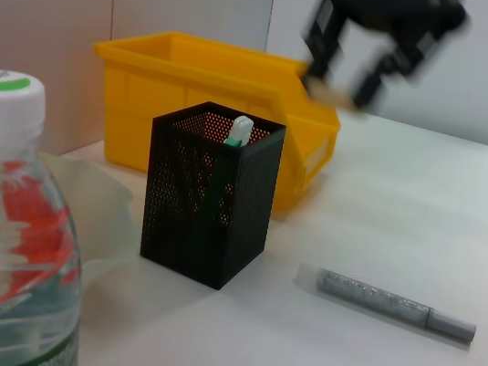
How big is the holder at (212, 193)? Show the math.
Physical size ≈ 13.3 cm
Edge pixels: (190, 278), (223, 106)
Size in pixels = √((223 - 190)² + (278 - 106)²) = 175 px
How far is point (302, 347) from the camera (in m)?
0.355
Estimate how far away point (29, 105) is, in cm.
18.9
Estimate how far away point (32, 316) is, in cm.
20.4
